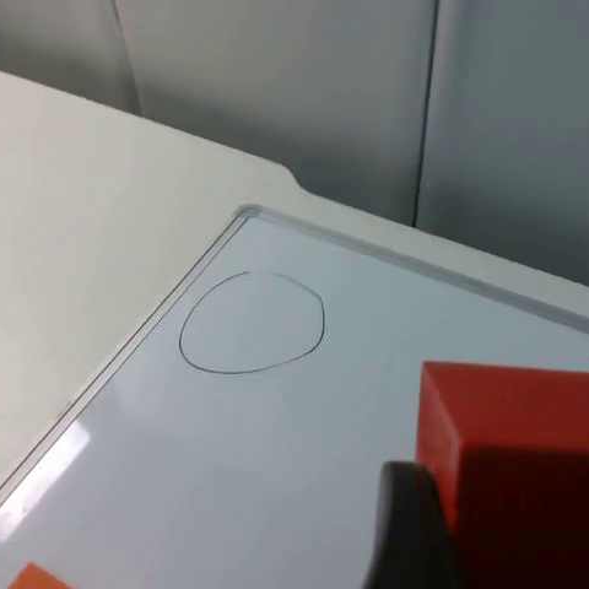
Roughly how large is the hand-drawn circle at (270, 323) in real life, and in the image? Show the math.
Actual size ≈ 12.9 cm
Edge pixels: (184, 323), (324, 323)
Size in pixels = 324 − 184 = 140 px
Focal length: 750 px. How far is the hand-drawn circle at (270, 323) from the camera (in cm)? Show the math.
Depth = focal length × actual size ÷ size in pixels = 750 × 12.9 ÷ 140 = 69.1 cm
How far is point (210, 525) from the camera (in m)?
0.559
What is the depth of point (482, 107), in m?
0.713
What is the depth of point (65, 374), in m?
0.661
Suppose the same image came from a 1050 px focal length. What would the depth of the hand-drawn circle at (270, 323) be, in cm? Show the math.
Depth = focal length × actual size ÷ size in pixels = 1050 × 12.9 ÷ 140 = 96.8 cm
